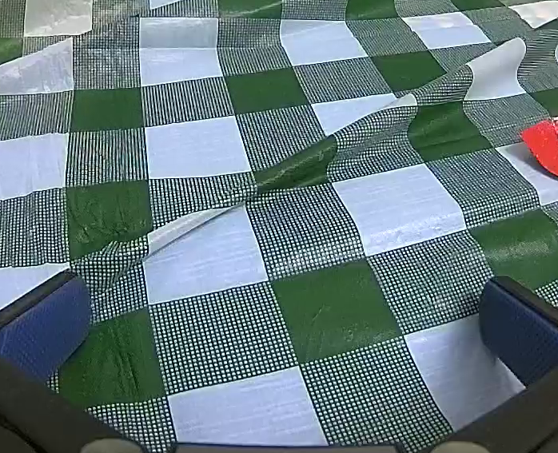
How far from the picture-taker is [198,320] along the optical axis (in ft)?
0.49

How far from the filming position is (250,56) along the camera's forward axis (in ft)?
0.78

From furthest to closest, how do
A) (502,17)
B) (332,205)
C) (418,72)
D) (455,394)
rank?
1. (502,17)
2. (418,72)
3. (332,205)
4. (455,394)

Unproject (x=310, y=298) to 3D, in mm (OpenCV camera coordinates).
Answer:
(8, 19, 155)

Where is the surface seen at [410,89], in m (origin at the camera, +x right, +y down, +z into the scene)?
(0.050, -0.051, 0.218)

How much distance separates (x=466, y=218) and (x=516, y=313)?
56 mm

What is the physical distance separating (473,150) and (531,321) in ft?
0.31

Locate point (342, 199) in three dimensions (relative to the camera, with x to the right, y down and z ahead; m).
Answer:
(0.019, -0.008, 0.180)

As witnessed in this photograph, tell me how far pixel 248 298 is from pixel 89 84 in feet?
0.39

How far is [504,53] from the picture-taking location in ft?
0.76

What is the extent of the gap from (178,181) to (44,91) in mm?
78

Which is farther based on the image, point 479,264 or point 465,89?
point 465,89

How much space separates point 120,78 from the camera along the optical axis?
224 mm

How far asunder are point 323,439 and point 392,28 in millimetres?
188

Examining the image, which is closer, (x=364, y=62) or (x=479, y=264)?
(x=479, y=264)

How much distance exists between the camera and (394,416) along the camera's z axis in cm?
13.1

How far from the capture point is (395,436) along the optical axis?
0.420 ft

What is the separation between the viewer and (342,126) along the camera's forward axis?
0.672 ft

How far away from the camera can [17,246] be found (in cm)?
16.6

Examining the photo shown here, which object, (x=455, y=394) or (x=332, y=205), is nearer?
(x=455, y=394)

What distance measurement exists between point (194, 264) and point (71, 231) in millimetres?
40

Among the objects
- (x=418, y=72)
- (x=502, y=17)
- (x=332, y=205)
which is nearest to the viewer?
(x=332, y=205)

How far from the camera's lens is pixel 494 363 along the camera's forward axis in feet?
0.46
